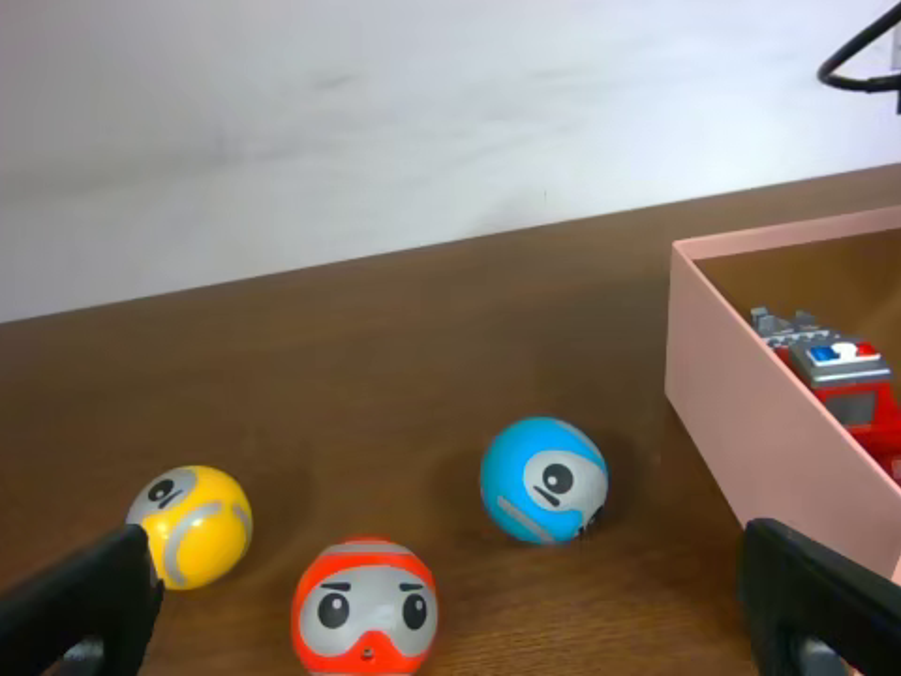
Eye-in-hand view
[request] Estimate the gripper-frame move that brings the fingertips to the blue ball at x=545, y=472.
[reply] 4.0 centimetres right, then 9.5 centimetres down, then 14.1 centimetres forward
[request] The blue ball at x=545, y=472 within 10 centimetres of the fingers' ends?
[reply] no
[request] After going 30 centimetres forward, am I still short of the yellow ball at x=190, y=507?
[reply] no
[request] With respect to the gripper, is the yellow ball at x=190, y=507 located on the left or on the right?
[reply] left
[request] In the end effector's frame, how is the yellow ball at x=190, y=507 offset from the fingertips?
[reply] 11.9 centimetres left, then 11.9 centimetres down, then 14.4 centimetres forward
